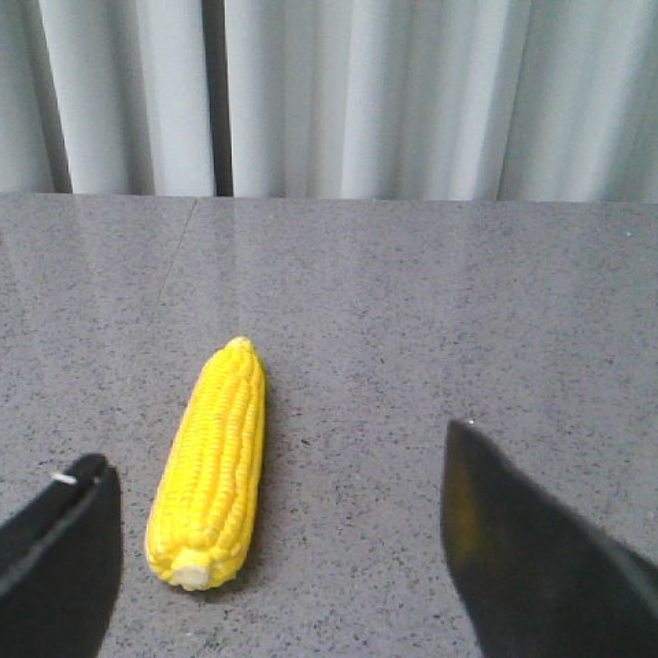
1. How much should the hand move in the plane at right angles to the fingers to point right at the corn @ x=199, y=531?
Left: 3.7cm, then down: 12.8cm
